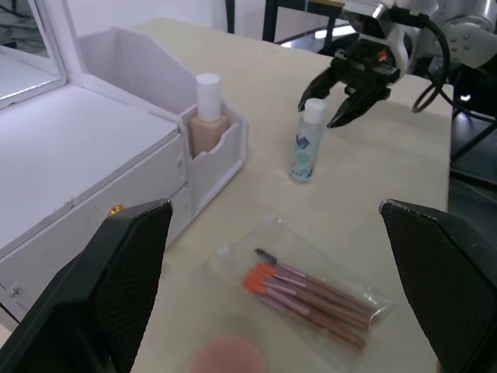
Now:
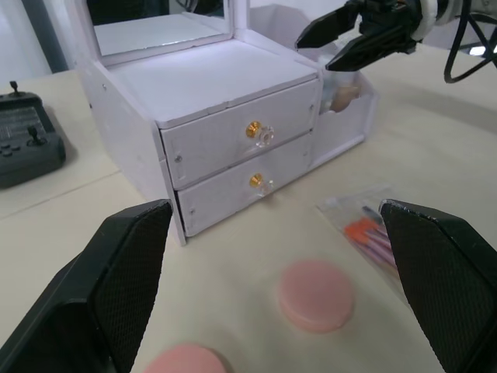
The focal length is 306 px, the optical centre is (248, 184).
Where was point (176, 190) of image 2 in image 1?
hidden
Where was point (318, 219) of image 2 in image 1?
[214, 276]
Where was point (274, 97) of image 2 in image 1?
[133, 172]
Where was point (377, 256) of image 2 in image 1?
[279, 303]
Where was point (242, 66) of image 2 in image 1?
[85, 130]
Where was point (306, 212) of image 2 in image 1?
[200, 271]
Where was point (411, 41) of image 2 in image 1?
moved
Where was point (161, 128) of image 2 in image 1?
out of view
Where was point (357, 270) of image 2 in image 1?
[264, 327]
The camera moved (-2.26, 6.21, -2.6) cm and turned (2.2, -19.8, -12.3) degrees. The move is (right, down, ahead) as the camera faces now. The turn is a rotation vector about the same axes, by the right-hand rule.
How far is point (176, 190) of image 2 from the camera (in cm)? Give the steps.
In image 1: hidden, so can't triangulate
Estimated depth ≈ 23.7 cm
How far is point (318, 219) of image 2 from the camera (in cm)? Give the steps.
In image 1: (214, 276)
Lens distortion: small
Corrected for the turn = (214, 276) rotated by (-2.2, 19.8, 12.3) degrees = (300, 292)
Disparity in y = 292 - 219 = 73 px
Pixels from centre = 292 - 184 = 108 px
Depth = (focal length * move down - pixels from centre * move ahead) / disparity = (306 * 6.21 - 108 * (-2.6)) / 73 = (1900.26 - (-280.8)) / 73 = 2181.06 / 73 = 29.9 cm
